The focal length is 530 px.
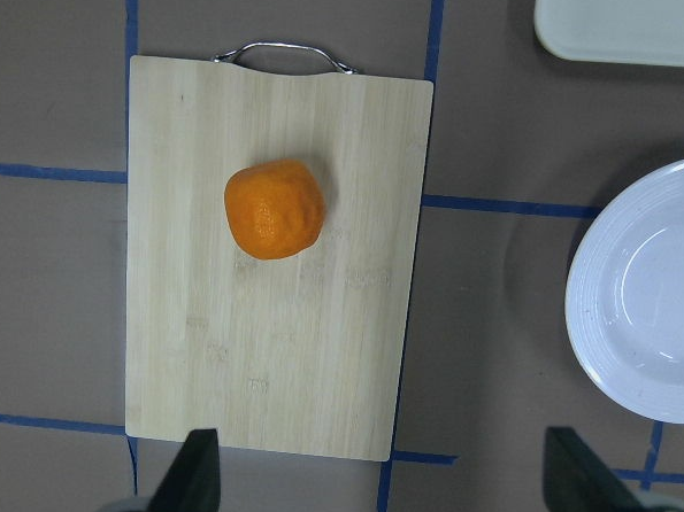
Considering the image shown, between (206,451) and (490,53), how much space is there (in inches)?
15.25

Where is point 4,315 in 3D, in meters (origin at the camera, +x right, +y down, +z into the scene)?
(-0.307, 0.054, 0.480)

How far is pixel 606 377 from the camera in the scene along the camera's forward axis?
450mm

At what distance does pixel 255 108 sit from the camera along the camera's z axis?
1.413 feet

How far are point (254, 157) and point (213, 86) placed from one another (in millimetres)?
65

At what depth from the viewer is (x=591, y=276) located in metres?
0.434

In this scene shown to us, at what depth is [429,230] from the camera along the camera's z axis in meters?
0.453

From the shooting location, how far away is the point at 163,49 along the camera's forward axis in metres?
0.427

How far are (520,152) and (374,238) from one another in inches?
5.48

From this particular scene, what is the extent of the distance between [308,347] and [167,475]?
0.352m

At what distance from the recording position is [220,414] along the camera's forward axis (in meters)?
0.487

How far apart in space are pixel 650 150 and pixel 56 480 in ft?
2.020

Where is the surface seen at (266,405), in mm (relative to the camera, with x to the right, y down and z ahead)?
(-69, 136, 484)

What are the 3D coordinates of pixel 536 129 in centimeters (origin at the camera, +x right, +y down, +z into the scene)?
(15.8, -10.4, 43.3)

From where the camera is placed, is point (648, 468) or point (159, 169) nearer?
point (159, 169)

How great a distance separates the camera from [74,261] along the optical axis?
46.7 cm

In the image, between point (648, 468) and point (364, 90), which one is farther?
point (648, 468)

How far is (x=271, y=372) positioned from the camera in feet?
1.565

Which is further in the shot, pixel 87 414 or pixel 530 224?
pixel 87 414

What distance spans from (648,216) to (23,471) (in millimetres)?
613

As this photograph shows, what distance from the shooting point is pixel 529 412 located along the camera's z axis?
488 millimetres
